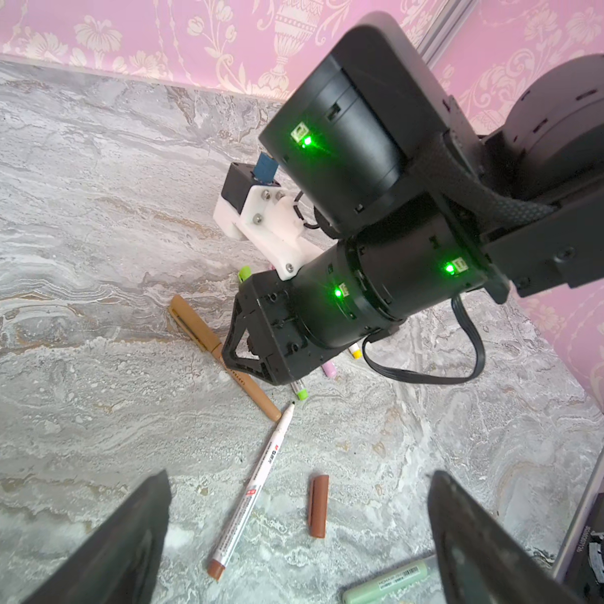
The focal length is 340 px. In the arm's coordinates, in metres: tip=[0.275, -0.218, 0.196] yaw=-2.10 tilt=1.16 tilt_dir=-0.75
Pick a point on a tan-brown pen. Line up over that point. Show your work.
Tan-brown pen: pixel (190, 321)
Where the gripper would land: (171, 538)
Error right in the picture ≈ -0.016 m, ignoring height (the point only appears right of the landing spot because of the viewpoint)
Error up in the picture ≈ 0.150 m
Picture right, in the arm's axes = (cos(yaw), sin(yaw)) = (cos(-2.10), sin(-2.10)) = (-0.505, -0.863)
Picture up, in the arm's axes = (-sin(yaw), cos(yaw)) = (0.863, -0.505)
Move = error right × picture right + error up × picture up = -0.016 × (-0.505, -0.863) + 0.150 × (0.863, -0.505) = (0.138, -0.062) m
Goal = tip + move = (0.275, -0.218) + (0.138, -0.062) = (0.413, -0.280) m
Distance to move = √(0.138² + (-0.062)²) = 0.151 m
Lined up before moving (within 0.02 m)? 0.151 ≥ 0.02, so no
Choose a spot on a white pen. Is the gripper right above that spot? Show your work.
White pen: pixel (237, 523)
Where the gripper would land: (171, 538)
Error right in the picture ≈ 0.042 m
Error up in the picture ≈ 0.008 m
Picture right, in the arm's axes = (cos(yaw), sin(yaw)) = (cos(-2.10), sin(-2.10)) = (-0.505, -0.863)
Picture up, in the arm's axes = (-sin(yaw), cos(yaw)) = (0.863, -0.505)
Move = error right × picture right + error up × picture up = 0.042 × (-0.505, -0.863) + 0.008 × (0.863, -0.505) = (-0.014, -0.040) m
Goal = tip + move = (0.275, -0.218) + (-0.014, -0.040) = (0.261, -0.258) m
Distance to move = √((-0.014)² + (-0.040)²) = 0.042 m
Lined up (within 0.02 m)? 0.042 ≥ 0.02, so no
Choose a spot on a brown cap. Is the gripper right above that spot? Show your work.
Brown cap: pixel (321, 483)
Where the gripper would land: (171, 538)
Error right in the picture ≈ 0.111 m
Error up in the picture ≈ 0.036 m
Picture right, in the arm's axes = (cos(yaw), sin(yaw)) = (cos(-2.10), sin(-2.10)) = (-0.505, -0.863)
Picture up, in the arm's axes = (-sin(yaw), cos(yaw)) = (0.863, -0.505)
Move = error right × picture right + error up × picture up = 0.111 × (-0.505, -0.863) + 0.036 × (0.863, -0.505) = (-0.025, -0.114) m
Goal = tip + move = (0.275, -0.218) + (-0.025, -0.114) = (0.250, -0.332) m
Distance to move = √((-0.025)² + (-0.114)²) = 0.117 m
Lined up (within 0.02 m)? 0.117 ≥ 0.02, so no
